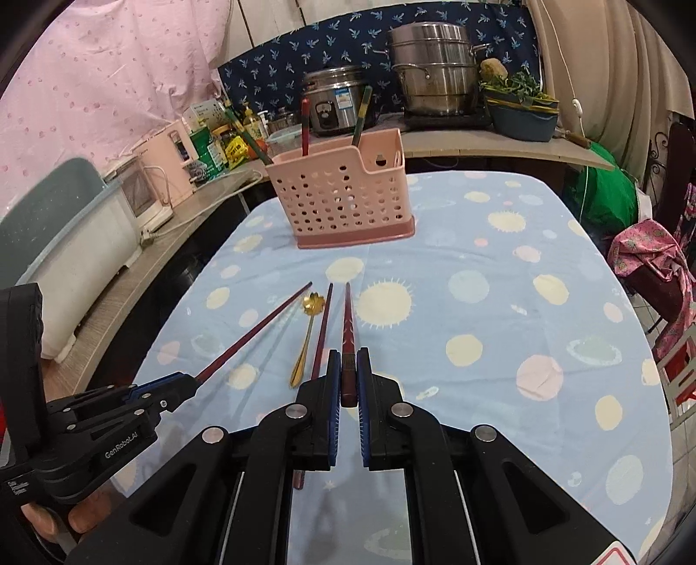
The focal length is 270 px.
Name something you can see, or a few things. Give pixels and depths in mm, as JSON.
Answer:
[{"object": "rice cooker", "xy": [335, 104], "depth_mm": 749}]

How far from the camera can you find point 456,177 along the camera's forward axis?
0.485m

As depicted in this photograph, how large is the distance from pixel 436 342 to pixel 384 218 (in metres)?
0.195

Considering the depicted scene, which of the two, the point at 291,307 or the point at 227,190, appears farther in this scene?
the point at 227,190

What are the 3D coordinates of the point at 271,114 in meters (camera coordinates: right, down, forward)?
(-0.393, -0.884, 1.093)

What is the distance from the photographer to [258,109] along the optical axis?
1062 millimetres

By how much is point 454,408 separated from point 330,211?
11.45 inches

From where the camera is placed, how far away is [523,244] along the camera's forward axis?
304 mm

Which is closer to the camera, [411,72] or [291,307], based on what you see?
[291,307]

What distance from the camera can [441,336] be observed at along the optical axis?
0.817 feet

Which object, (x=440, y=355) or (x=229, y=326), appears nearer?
(x=440, y=355)

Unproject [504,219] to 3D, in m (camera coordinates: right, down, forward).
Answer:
(0.236, -0.111, 0.353)

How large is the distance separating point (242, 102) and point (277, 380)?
135.5cm

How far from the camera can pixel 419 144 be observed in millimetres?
602

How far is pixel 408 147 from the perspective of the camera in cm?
60.2

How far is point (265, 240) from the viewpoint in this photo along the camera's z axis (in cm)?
47.5

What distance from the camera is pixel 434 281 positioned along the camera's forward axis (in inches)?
11.80

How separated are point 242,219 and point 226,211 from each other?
0.192ft
